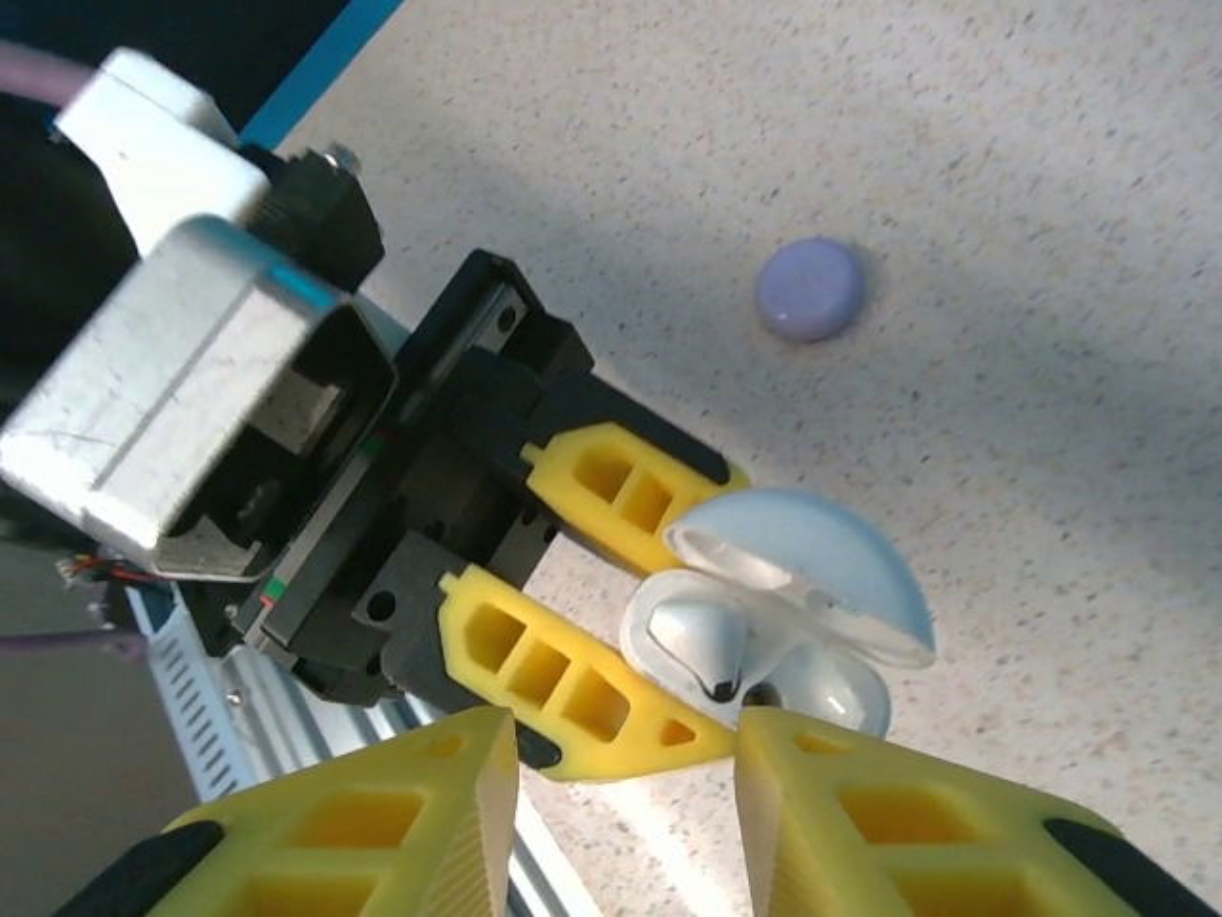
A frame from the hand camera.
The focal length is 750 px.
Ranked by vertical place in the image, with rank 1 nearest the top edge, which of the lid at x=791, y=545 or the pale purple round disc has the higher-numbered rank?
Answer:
The lid.
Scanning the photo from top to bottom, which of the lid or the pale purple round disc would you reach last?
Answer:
The lid.
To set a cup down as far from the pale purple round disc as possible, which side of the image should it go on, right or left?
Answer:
Left.
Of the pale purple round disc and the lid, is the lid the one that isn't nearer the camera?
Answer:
No.
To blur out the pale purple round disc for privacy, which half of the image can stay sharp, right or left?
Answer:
Left.
